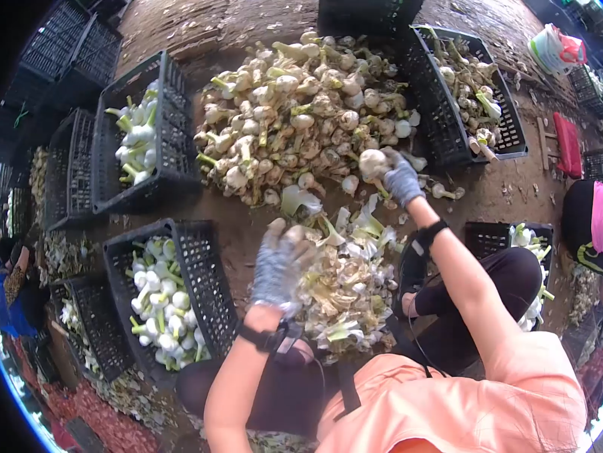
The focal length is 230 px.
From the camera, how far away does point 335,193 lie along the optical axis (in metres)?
0.67

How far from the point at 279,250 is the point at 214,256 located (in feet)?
1.40

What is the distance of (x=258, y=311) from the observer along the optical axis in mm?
305

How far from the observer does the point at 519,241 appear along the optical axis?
475 mm

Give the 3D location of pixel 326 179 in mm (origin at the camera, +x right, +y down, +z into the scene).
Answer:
(72, -137, 661)

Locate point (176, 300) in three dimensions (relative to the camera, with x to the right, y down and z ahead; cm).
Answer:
(-34.0, 19.3, 53.7)

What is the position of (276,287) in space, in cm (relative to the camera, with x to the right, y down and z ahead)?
(-3.6, 8.4, 31.5)

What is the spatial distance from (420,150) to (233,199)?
2.070 ft

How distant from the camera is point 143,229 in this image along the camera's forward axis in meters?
0.50

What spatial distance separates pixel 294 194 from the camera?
0.62 meters

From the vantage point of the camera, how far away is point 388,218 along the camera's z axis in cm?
68.1

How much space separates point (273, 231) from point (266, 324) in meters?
0.16

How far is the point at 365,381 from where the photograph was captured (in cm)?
36.1

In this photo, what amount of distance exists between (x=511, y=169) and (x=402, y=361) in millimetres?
954

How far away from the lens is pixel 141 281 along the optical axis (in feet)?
1.75

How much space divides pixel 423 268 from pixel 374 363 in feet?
1.20

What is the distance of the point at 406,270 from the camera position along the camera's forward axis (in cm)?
62.9
